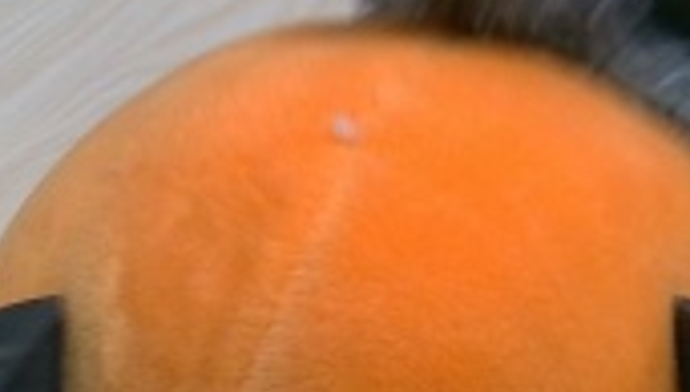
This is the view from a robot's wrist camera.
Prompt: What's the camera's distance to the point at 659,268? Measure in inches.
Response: roughly 3.8 in

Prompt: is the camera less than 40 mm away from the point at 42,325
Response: no

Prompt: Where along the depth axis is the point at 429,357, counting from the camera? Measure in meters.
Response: roughly 0.082 m

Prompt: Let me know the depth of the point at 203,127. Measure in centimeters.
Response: roughly 9.1 cm

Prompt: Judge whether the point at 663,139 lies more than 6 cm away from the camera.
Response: yes

